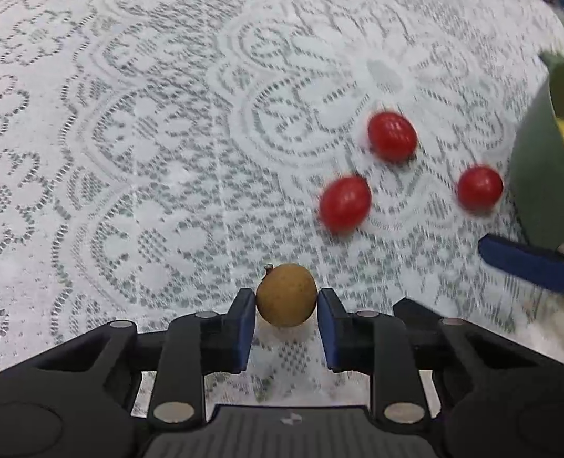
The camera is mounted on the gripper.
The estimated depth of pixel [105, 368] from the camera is 73 mm.
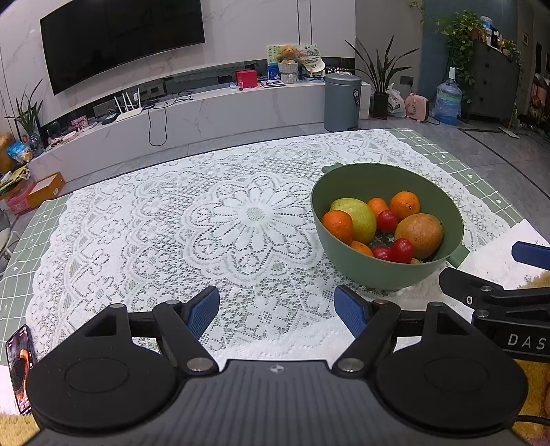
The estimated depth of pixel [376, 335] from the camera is 74 mm.
